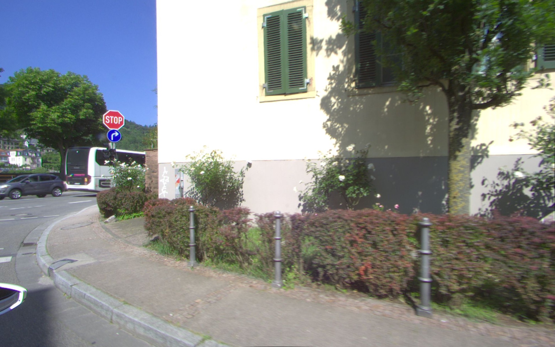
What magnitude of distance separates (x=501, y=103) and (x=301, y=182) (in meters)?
3.78

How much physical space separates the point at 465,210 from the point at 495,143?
7.25 feet

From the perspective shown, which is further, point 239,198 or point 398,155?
point 239,198

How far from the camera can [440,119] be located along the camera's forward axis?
5.58 m

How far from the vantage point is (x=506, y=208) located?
5264 millimetres

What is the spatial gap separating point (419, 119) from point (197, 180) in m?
5.14

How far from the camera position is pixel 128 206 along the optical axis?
9.68 metres

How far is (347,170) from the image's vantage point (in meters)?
5.78

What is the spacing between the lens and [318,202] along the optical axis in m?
5.73

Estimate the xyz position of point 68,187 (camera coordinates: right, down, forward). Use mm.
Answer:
(-14860, 593, 20091)

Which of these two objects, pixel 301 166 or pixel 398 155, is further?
pixel 301 166

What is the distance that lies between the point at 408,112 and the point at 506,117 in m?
1.66

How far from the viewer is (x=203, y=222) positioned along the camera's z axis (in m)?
4.42

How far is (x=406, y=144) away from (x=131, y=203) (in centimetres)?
874

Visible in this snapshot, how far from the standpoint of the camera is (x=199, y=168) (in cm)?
671

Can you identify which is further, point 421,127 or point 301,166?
point 301,166

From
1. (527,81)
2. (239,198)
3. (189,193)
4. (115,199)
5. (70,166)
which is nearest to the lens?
(527,81)

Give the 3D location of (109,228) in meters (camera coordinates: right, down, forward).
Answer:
(-4.74, 1.34, 7.98)

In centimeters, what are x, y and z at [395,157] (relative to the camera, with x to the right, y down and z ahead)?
(244, -42, 587)

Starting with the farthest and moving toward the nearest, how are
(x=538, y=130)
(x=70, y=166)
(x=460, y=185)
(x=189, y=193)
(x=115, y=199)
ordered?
1. (x=70, y=166)
2. (x=115, y=199)
3. (x=189, y=193)
4. (x=538, y=130)
5. (x=460, y=185)

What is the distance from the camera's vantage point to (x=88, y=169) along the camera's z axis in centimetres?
1980

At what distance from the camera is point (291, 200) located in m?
6.60

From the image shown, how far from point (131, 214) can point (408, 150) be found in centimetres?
892
